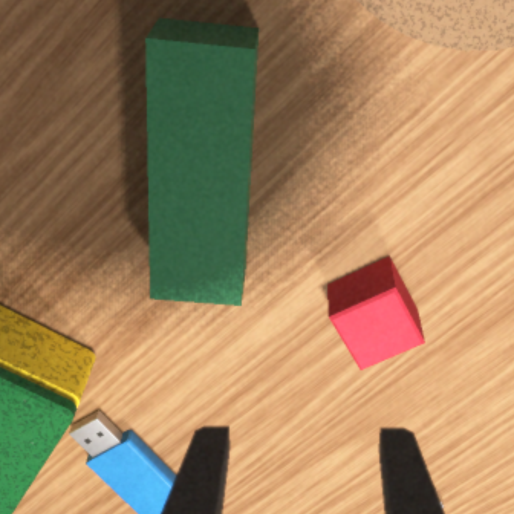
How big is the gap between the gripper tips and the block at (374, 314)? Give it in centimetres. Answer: ~12.2 centimetres
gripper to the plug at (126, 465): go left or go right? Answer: left
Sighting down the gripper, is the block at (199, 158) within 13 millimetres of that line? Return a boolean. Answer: false
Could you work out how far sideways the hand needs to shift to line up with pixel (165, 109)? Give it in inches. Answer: left: 1.3 inches
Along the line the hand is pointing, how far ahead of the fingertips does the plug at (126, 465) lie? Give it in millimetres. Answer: ~126 millimetres
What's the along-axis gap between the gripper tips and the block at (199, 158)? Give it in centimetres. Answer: ~11.0 centimetres
